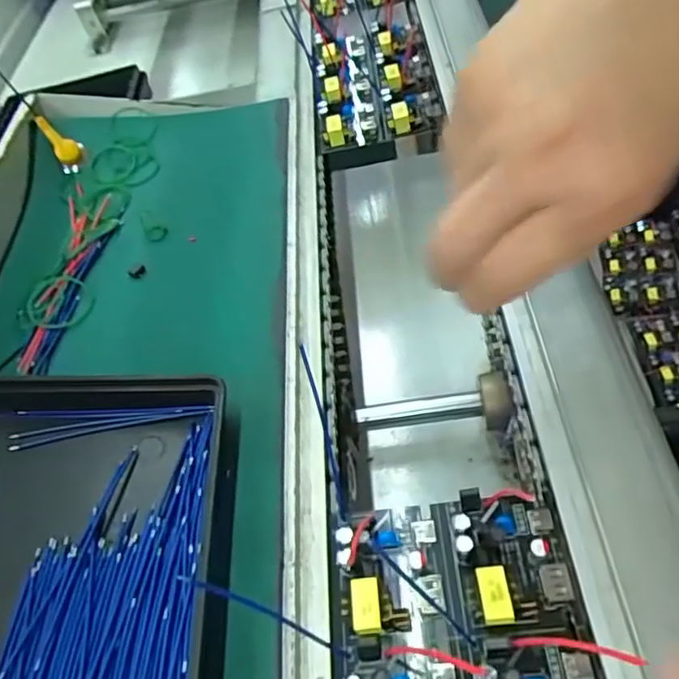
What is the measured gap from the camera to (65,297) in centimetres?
34.7

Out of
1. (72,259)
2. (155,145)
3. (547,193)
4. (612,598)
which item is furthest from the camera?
(155,145)

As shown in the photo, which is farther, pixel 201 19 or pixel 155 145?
pixel 201 19

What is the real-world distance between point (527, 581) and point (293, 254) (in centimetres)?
21.0

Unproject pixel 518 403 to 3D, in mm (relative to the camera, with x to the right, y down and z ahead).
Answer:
(84, 30, 273)

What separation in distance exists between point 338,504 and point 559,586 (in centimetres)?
9.4

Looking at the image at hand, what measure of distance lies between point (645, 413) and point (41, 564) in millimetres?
248

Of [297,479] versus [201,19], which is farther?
[201,19]

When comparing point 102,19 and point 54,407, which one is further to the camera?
point 102,19

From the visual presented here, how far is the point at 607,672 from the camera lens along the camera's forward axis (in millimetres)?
202

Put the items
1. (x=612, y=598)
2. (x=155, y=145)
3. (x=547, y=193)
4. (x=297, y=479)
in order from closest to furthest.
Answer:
(x=547, y=193)
(x=612, y=598)
(x=297, y=479)
(x=155, y=145)

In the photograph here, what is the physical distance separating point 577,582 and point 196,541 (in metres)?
0.15

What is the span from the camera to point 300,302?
32.0 centimetres

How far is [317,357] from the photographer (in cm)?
30.4

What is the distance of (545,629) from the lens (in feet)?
0.70

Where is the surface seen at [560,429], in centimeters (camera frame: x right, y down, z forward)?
(9.5, 3.9, 25.2)

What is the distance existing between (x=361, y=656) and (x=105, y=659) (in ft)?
0.30

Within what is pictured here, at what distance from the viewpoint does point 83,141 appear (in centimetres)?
43.1

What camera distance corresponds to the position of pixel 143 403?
0.889ft

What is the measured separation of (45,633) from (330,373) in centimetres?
16.2

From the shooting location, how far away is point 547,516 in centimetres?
23.5

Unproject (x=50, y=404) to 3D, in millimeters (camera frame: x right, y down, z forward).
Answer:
(-130, 29, 266)

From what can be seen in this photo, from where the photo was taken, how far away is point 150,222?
38.2 centimetres
